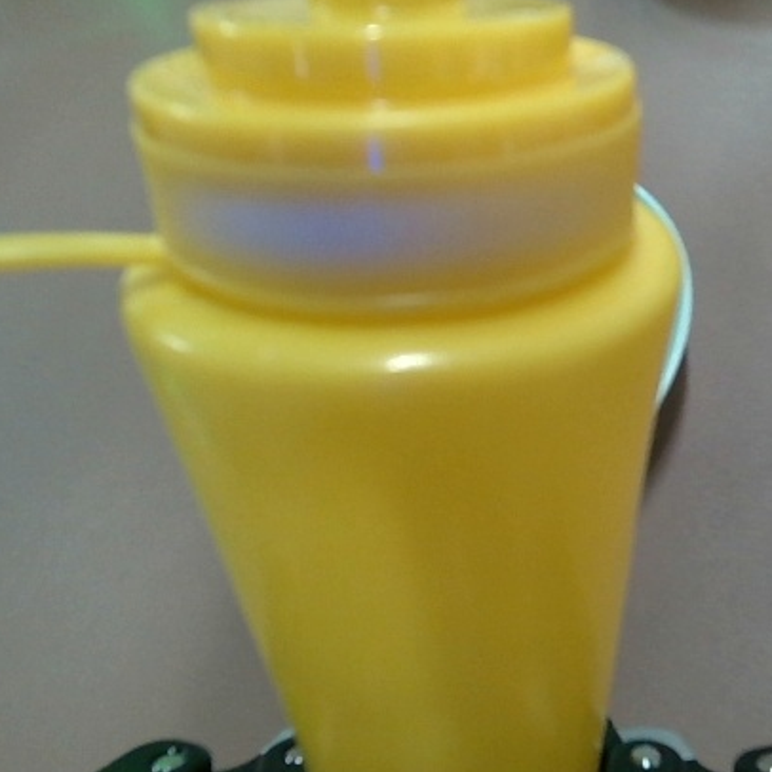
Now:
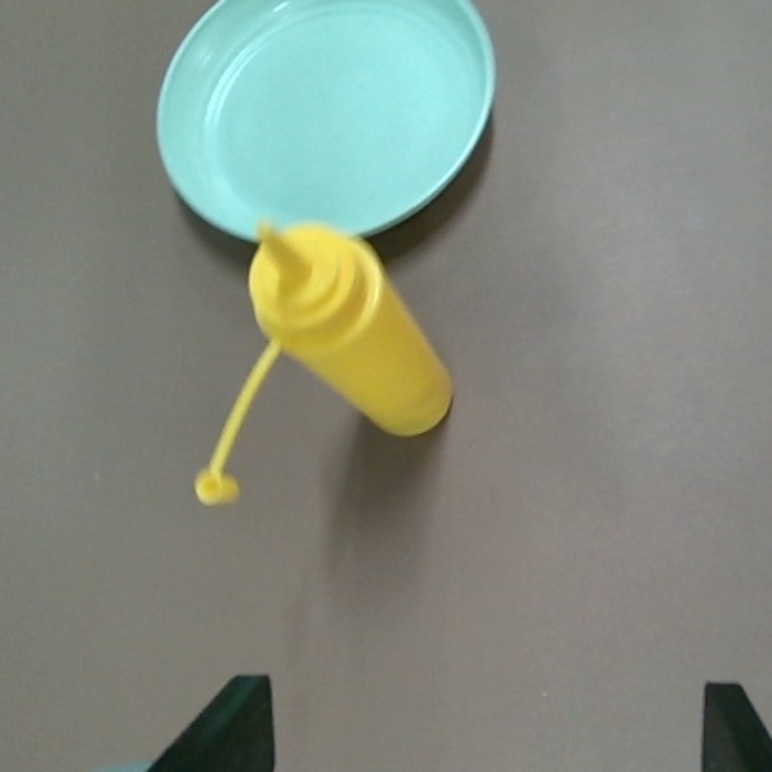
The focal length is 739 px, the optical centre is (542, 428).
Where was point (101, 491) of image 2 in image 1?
out of view
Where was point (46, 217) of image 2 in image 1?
[70, 470]
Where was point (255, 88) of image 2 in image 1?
hidden
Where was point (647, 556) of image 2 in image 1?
out of view
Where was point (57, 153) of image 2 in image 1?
[113, 387]
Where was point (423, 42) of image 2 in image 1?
hidden
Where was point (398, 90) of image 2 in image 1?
hidden
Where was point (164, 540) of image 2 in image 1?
out of view
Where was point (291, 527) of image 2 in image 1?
out of view
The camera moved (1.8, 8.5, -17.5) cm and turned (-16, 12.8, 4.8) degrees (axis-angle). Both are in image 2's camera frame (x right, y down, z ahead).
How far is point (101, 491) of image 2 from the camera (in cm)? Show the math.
Match in image 1: out of view, so can't triangulate
Estimated depth ≈ 39.8 cm
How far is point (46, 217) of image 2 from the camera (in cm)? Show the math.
Match in image 1: (70, 470)
Lens distortion: small
Without the rotation = (70, 470) rotated by (16, -12.8, -4.8) degrees = (-221, 304)
Parallax in x = -221 - 46 = -267 px
Pixels from centre = -221 - 542 = -763 px
Depth = (focal length × move right - pixels from centre × move ahead) / parallax = (739 × 1.8 - (-763) × (-17.5)) / (-267) = (1330.2 - 13352.5) / (-267) = -12022.3 / (-267) = 45.0 cm
